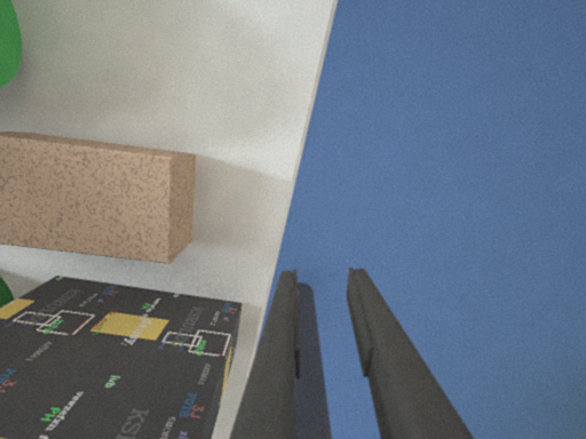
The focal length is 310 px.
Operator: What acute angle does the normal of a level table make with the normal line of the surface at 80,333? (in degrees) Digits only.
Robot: 90
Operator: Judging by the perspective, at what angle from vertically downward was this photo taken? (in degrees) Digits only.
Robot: 15
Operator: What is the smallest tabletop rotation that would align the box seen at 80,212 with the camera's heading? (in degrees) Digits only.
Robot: 83
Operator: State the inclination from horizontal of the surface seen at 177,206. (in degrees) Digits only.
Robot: 90
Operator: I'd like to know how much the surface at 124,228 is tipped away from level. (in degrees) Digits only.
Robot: 0
